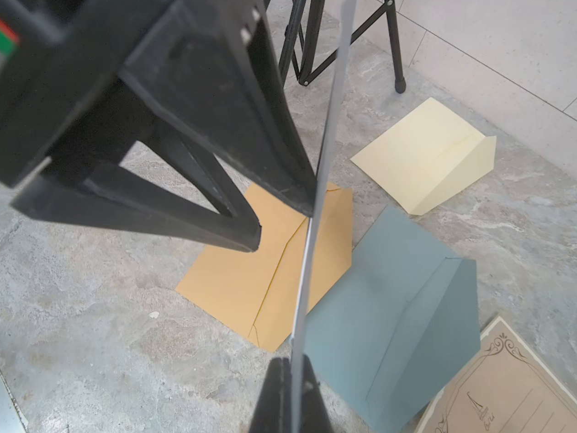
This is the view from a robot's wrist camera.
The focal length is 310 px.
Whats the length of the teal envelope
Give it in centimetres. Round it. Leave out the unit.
22

